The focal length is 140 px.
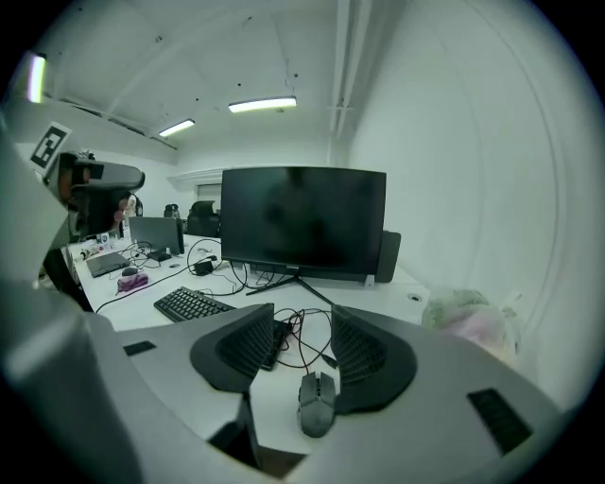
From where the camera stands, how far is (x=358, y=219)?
0.465 metres

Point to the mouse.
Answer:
(317, 402)

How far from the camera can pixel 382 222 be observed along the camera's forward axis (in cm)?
45.6

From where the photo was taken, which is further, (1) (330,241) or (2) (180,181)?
(2) (180,181)

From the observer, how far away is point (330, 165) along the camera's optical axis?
2946 mm

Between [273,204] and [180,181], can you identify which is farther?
[180,181]

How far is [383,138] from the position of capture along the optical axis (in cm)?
119.1

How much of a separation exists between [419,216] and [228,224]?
1.027 meters

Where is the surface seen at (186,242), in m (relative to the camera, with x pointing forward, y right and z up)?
(1.109, -1.066, -0.025)

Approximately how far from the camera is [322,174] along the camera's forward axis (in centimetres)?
45.4

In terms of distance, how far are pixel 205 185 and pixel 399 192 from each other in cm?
517.3

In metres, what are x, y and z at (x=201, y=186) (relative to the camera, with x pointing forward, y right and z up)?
(4.045, -3.358, 1.777)

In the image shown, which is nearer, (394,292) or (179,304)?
(179,304)

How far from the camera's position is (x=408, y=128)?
28.80 inches

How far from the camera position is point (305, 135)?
2862 mm

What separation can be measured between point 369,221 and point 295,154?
3219mm

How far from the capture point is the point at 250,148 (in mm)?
3114

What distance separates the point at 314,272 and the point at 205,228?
4.887 feet
